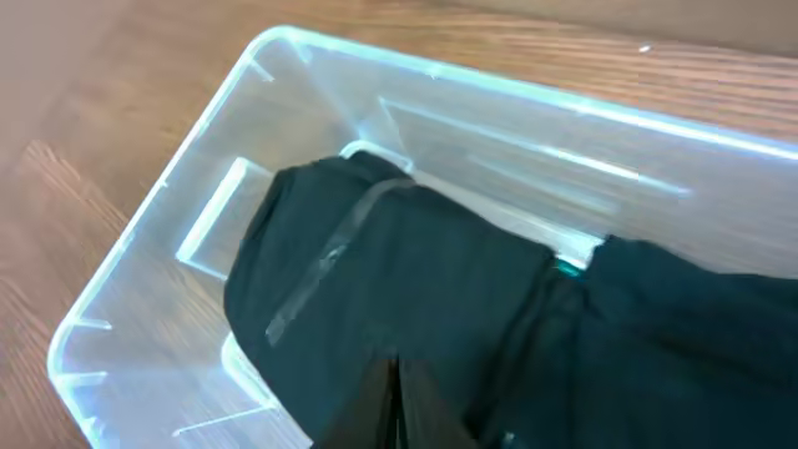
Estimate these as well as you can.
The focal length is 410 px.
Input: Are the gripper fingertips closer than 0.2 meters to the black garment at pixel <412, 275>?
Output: yes
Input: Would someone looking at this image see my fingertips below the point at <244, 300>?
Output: yes
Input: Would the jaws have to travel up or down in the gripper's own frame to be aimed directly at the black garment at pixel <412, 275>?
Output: down
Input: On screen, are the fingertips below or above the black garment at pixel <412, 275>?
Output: below
